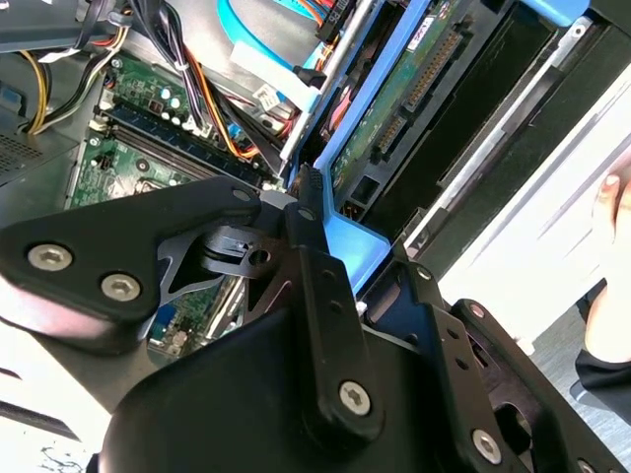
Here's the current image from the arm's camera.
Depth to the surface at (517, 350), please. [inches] Approx. 4.1 inches.
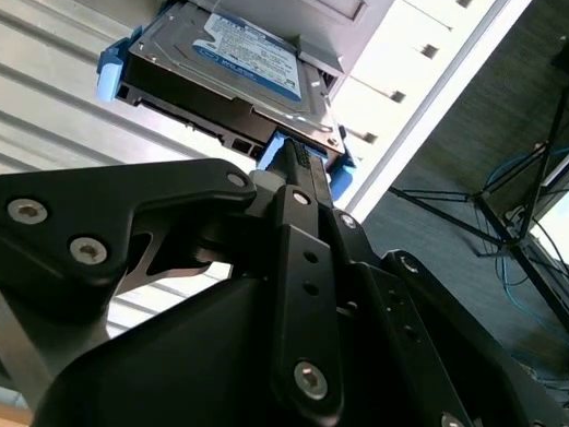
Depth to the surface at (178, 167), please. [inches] Approx. 4.1 inches.
